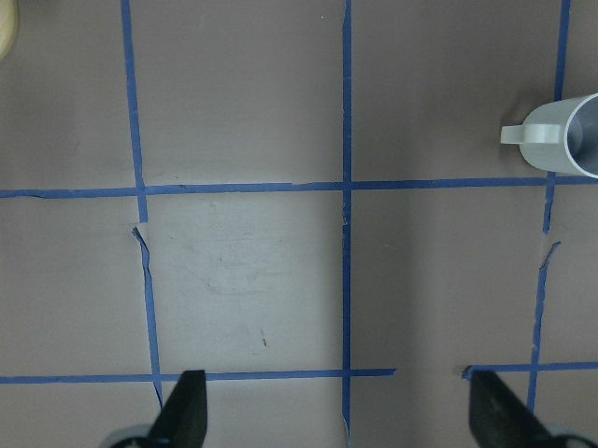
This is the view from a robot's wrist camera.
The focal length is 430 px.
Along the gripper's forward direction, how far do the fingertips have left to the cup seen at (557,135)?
27.0 centimeters
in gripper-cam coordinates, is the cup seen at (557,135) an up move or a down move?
up
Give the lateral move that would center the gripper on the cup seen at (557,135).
right 23.0 centimeters
